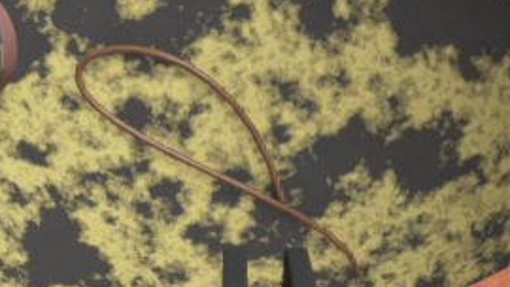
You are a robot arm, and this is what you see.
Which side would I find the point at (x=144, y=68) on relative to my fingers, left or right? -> Left.
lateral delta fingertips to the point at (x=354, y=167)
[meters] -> Right by 0.057 meters.
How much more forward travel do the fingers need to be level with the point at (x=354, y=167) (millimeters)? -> Approx. 105 millimeters.
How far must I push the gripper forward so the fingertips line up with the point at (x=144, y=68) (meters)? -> Approx. 0.104 meters.
